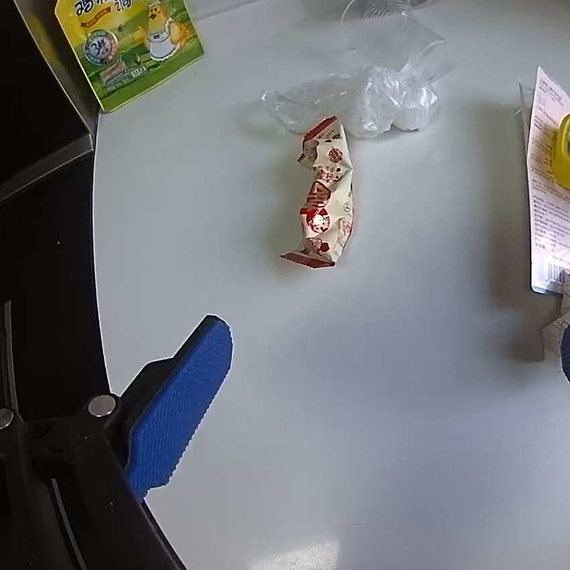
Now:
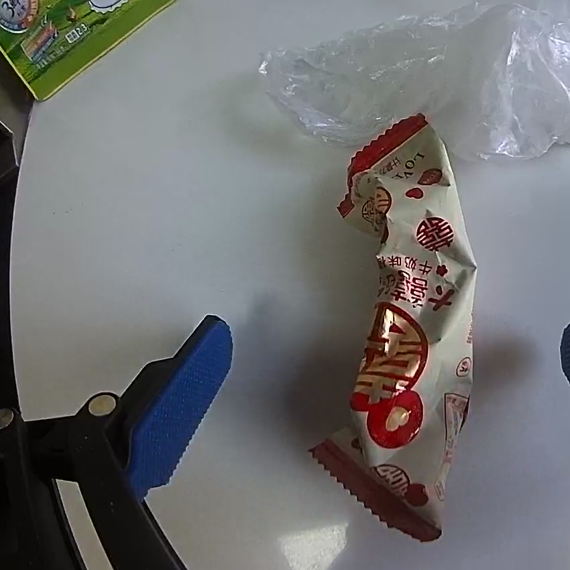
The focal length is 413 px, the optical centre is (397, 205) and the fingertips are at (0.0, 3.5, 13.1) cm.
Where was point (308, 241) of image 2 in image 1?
[283, 175]
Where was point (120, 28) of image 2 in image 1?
[164, 72]
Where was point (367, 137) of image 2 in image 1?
[311, 127]
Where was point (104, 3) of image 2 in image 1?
[158, 55]
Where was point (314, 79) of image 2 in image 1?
[287, 104]
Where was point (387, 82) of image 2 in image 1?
[322, 105]
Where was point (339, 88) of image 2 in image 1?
[299, 108]
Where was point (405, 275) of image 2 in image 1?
[323, 172]
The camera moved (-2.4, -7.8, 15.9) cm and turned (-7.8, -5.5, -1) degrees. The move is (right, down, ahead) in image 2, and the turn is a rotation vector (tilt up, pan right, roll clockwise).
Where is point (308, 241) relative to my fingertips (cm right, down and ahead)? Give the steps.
Same point in image 1: (283, 175)
Lens distortion: small
With the camera's turn undone = (283, 175) rotated by (7.8, 5.5, 1) degrees = (324, 117)
Shift in y = 117 - 241 = -124 px
Pixels from centre = 117 - 205 = -88 px
Depth = (focal length × move down - pixels from centre × move ahead) / shift = (413 × (-7.8) - (-88) × 15.9) / (-124) = (-3221.4 - (-1399.2)) / (-124) = -1822.2 / (-124) = 14.7 cm
Right of the camera = (x - centre x) × depth / focal length = (308 - 397) × 14.7 / 413 = -3.2 cm
Down from the camera = (y - centre y) × depth / focal length = (241 - 205) × 14.7 / 413 = 1.3 cm
From the fingertips = (right, down, depth) - fingertips = (-3.2, 1.3, 14.7) - (0.0, 3.5, 13.1) = (-3.2, -2.2, 1.6) cm
Would closing now pinch that exact spot? no
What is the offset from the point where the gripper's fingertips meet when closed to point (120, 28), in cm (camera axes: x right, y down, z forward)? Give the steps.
Same point in image 1: (164, 72)
Lens distortion: too large to triangulate
Depth by eye ≈ 20.0 cm
Right of the camera ≈ -17.6 cm
Down from the camera ≈ -11.2 cm
From the fingertips = (right, down, depth) - fingertips = (-17.6, -11.2, 20.0) - (0.0, 3.5, 13.1) = (-17.6, -14.7, 6.9) cm
Would closing now pinch that exact spot? no
